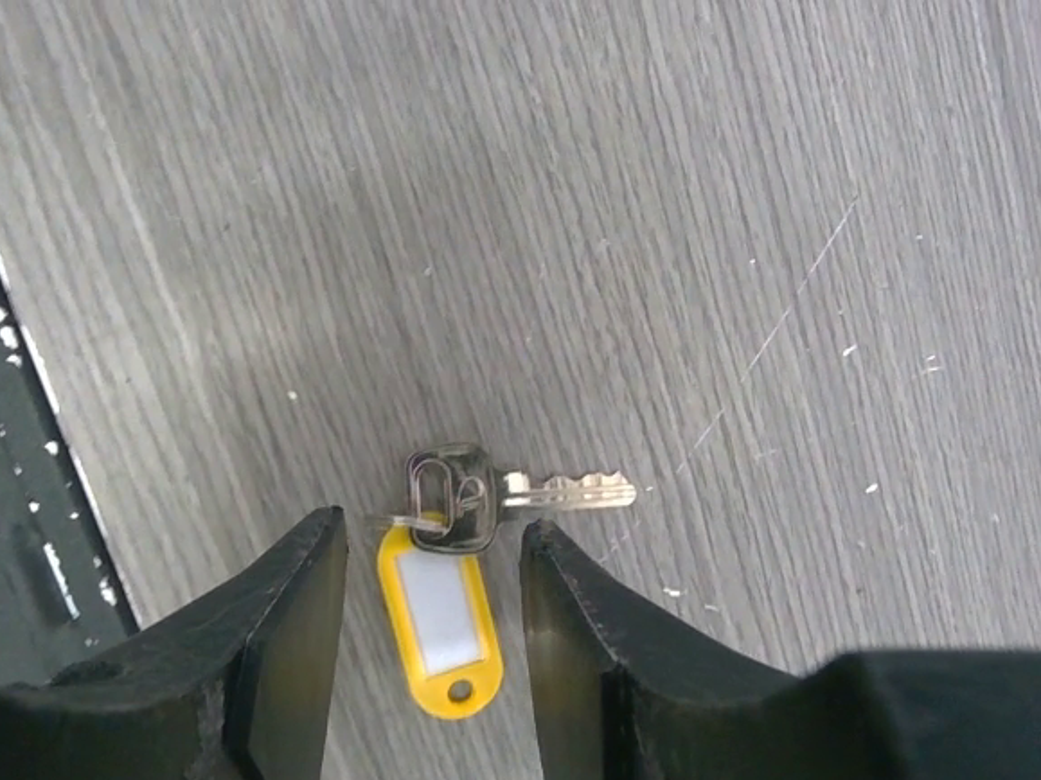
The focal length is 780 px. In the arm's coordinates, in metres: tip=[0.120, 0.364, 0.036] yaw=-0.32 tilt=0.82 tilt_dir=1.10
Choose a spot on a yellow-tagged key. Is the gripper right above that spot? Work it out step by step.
Yellow-tagged key: at (430, 583)
Spot straight below the gripper: (416, 518)
Offset right in the picture ≈ 0.003 m
Offset up in the picture ≈ -0.015 m
Picture right, in the arm's axes = (cos(yaw), sin(yaw)) = (cos(-0.32), sin(-0.32)) = (0.949, -0.315)
Picture up, in the arm's axes = (-sin(yaw), cos(yaw)) = (0.315, 0.949)
Move = offset right · picture right + offset up · picture up = 0.003 · (0.949, -0.315) + (-0.015) · (0.315, 0.949) = (-0.002, -0.015) m
Goal = tip + move = (0.120, 0.364) + (-0.002, -0.015) = (0.118, 0.349) m
Length of the move = √((-0.002)² + (-0.015)²) = 0.015 m
Lined up (within 0.02 m)? 0.015 < 0.02, so yes
